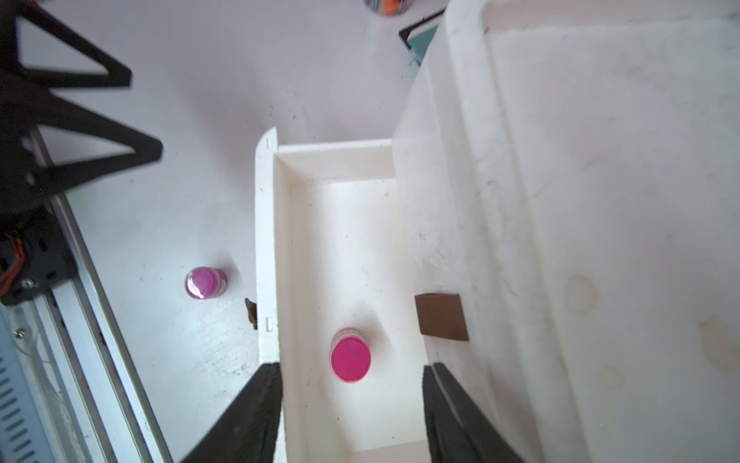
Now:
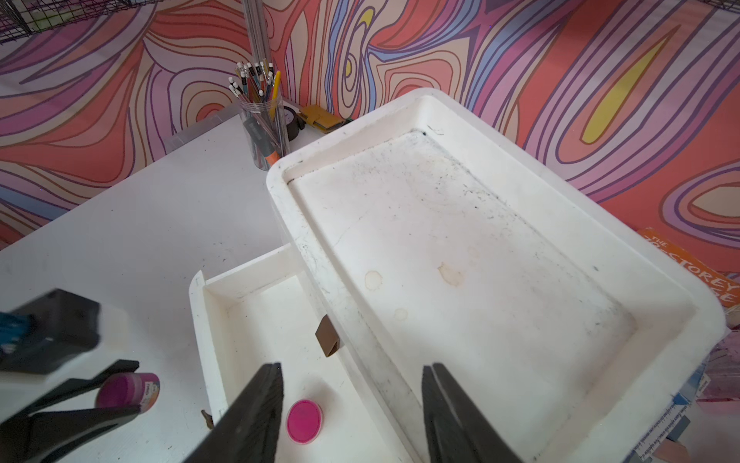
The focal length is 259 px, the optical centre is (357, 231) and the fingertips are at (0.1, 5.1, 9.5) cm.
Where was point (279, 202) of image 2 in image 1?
[462, 70]
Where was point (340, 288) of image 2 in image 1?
[536, 297]
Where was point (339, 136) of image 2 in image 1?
out of view
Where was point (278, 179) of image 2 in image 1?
[471, 19]
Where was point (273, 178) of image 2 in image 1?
[463, 14]
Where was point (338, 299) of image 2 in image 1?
[528, 316]
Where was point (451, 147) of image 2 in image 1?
out of view
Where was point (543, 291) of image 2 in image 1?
out of view
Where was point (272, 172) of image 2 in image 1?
[463, 2]
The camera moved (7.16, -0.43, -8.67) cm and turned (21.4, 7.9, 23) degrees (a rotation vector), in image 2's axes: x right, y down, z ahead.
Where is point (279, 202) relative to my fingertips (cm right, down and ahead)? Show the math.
Same point in image 1: (462, 70)
Lens distortion: small
With the camera's turn undone = (462, 70) rotated by (-21.4, -7.9, -23) degrees = (370, 168)
Shift in x = 370 - 279 = 91 px
Pixels from centre = 370 - 357 = 13 px
Depth = (focal length * move right - pixels from centre * move ahead) / shift = (259 * 7.16 - 13 * (-8.67)) / 91 = (1854.44 - (-112.71)) / 91 = 1967.15 / 91 = 21.6 cm
Right of the camera ≈ -6.5 cm
Down from the camera ≈ -2.2 cm
From the fingertips = (right, down, depth) - fingertips = (-6.5, -2.2, 21.6) - (0.1, 5.1, 9.5) = (-6.6, -7.3, 12.1) cm
Is that point where the fingertips would close? no
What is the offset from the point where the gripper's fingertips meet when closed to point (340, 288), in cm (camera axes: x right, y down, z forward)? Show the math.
Same point in image 1: (536, 297)
Lens distortion: small
With the camera's turn undone = (536, 297) rotated by (-21.4, -7.9, -23) degrees = (536, 324)
Shift in x = 536 - 340 = 196 px
Pixels from centre = 536 - 357 = 179 px
Depth = (focal length * move right - pixels from centre * move ahead) / shift = (259 * 7.16 - 179 * (-8.67)) / 196 = (1854.44 - (-1551.93)) / 196 = 3406.37 / 196 = 17.4 cm
Right of the camera ≈ -1.2 cm
Down from the camera ≈ 3.6 cm
From the fingertips = (right, down, depth) - fingertips = (-1.2, 3.6, 17.4) - (0.1, 5.1, 9.5) = (-1.3, -1.5, 7.9) cm
Is that point where the fingertips would close? no
